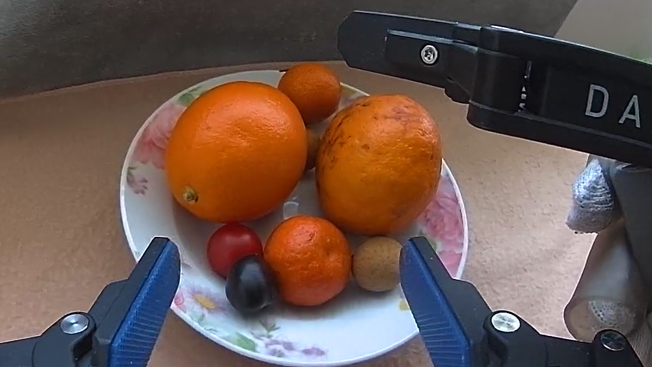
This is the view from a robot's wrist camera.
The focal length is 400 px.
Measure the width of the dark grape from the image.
2.0 cm.

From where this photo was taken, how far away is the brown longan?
16.8 cm.

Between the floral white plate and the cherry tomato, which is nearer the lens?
The floral white plate.

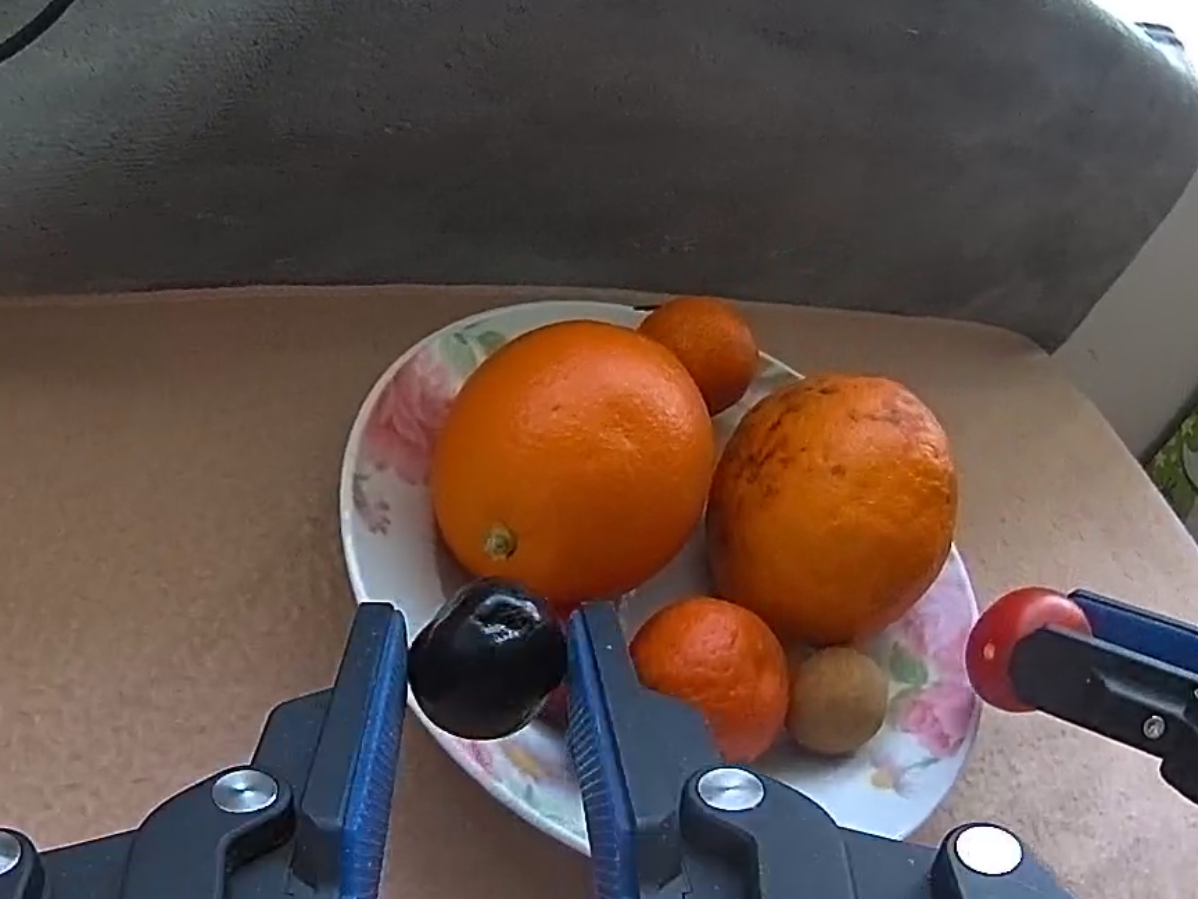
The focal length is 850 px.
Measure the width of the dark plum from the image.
2.4 cm.

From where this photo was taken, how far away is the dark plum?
11.1 cm.

